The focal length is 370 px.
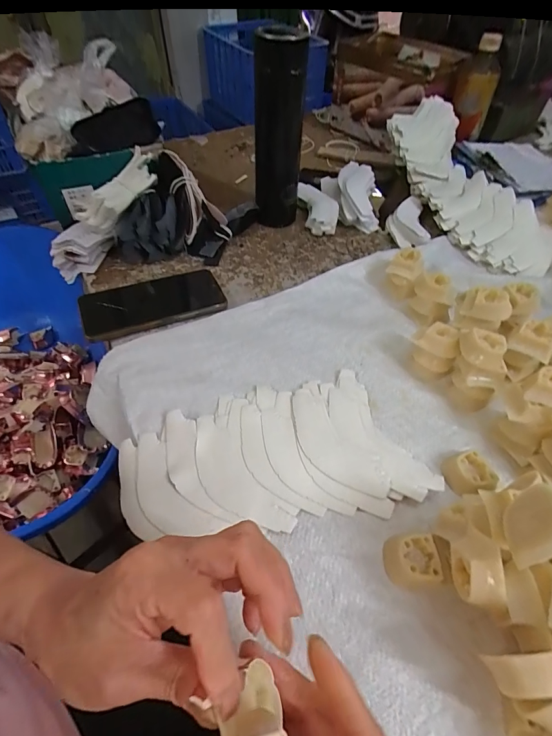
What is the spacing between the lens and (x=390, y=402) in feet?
1.221

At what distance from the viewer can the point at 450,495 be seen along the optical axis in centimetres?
30.9

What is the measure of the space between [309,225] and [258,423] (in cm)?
36.8

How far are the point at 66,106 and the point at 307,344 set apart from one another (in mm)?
448

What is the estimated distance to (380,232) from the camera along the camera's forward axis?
58.1 centimetres

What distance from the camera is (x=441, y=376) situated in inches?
15.23

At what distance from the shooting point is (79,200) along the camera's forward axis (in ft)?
1.665

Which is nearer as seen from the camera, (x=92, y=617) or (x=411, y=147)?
(x=92, y=617)

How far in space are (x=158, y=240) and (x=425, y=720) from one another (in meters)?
0.507

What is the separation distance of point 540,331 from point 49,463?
58.4 centimetres

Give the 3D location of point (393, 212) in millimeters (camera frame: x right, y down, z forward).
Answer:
(188, -250, 593)

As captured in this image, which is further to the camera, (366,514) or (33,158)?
(33,158)

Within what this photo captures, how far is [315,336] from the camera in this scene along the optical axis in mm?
425

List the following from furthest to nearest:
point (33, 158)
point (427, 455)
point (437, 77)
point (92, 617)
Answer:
1. point (437, 77)
2. point (33, 158)
3. point (427, 455)
4. point (92, 617)

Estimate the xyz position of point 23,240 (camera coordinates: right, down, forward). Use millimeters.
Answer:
(-444, -224, 649)

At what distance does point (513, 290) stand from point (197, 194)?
1.360 feet

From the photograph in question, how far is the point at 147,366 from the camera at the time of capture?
38.2cm

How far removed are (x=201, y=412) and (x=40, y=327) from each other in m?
0.572

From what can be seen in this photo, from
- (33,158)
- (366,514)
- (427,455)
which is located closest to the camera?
(366,514)

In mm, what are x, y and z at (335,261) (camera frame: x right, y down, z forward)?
(85, -155, 534)

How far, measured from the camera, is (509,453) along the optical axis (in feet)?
1.108

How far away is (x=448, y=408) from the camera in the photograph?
14.63 inches

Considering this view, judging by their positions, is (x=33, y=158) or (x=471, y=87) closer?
(x=33, y=158)
